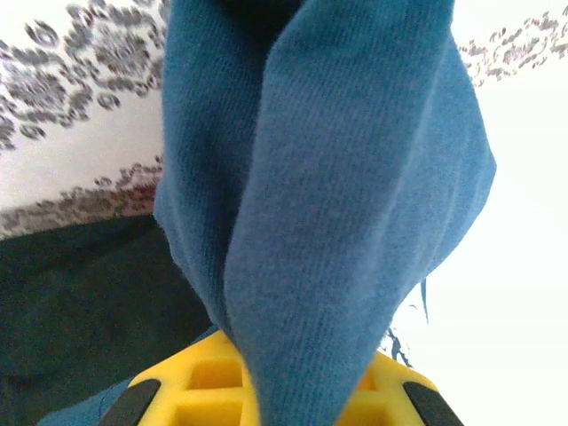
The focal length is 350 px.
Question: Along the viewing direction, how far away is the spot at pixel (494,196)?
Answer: 33.2cm

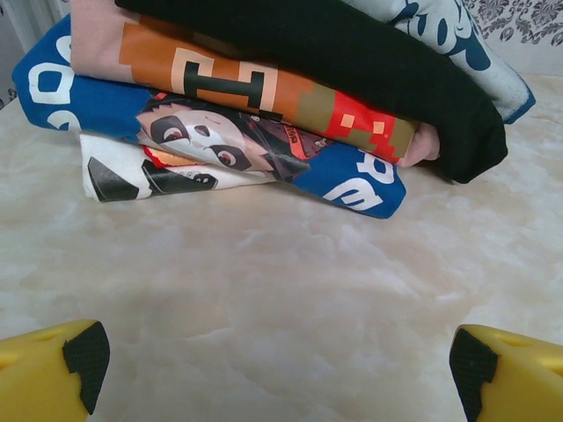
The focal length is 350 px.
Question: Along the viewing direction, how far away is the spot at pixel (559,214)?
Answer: 24.4cm

